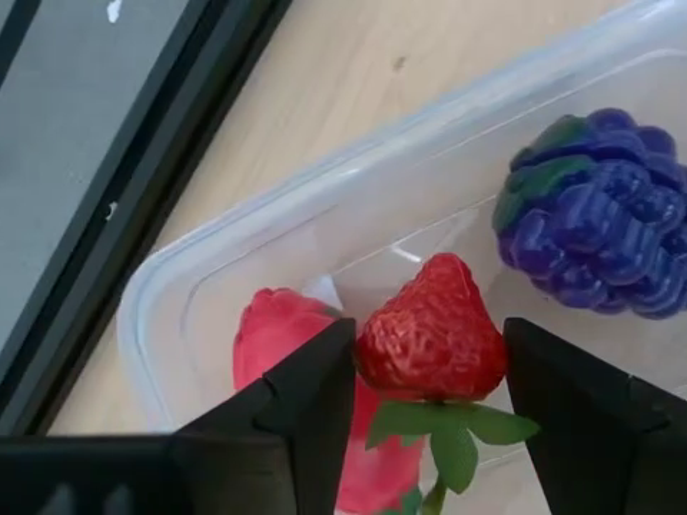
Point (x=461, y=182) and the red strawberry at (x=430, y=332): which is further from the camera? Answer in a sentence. Point (x=461, y=182) is deeper.
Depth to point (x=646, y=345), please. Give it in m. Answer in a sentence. I'd estimate 0.136 m.
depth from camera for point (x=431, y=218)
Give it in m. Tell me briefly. About 0.153 m from the camera.
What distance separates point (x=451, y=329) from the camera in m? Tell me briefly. Looks like 0.090 m.
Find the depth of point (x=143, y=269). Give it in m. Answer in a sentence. Point (x=143, y=269) sits about 0.125 m away.
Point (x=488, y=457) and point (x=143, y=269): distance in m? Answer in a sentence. I'd say 0.121 m.
